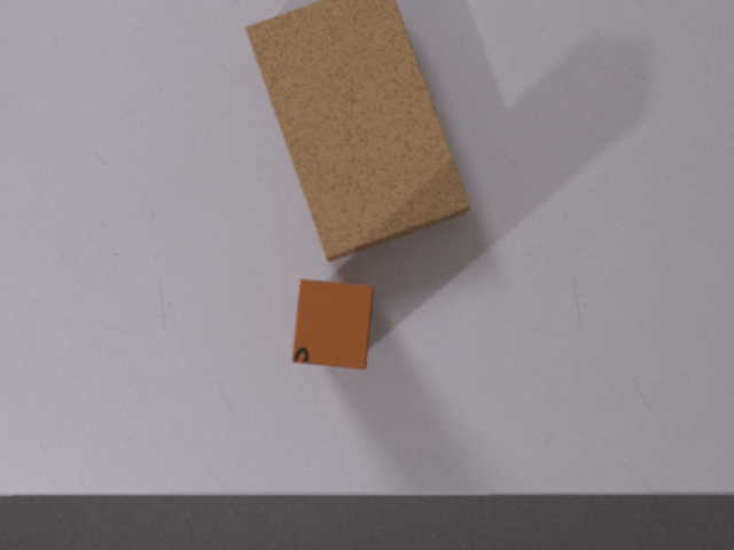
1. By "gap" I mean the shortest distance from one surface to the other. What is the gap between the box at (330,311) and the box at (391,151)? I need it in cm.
1.4cm
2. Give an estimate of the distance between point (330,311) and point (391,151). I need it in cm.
11.5cm
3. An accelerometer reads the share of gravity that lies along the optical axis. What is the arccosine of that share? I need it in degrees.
3 deg
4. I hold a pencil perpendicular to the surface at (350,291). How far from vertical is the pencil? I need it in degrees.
2 deg
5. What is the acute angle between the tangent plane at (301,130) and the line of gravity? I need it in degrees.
90 deg
